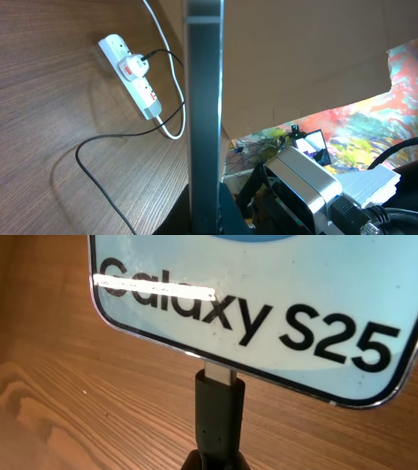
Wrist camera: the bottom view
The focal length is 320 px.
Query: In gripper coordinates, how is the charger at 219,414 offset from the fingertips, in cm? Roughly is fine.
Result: Should be 0 centimeters right, 2 centimeters up and 0 centimeters back.
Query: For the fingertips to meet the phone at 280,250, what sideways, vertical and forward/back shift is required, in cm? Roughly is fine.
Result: 1 centimeter right, 6 centimeters up and 1 centimeter back in the gripper frame.
